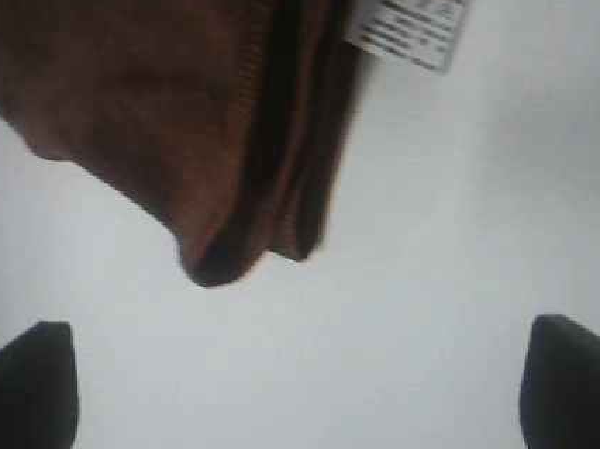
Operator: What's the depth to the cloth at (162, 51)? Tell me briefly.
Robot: Depth: 21.3 centimetres.
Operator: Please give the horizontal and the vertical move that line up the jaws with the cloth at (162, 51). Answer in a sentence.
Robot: Jog 3.8 centimetres to the left and 3.5 centimetres up.
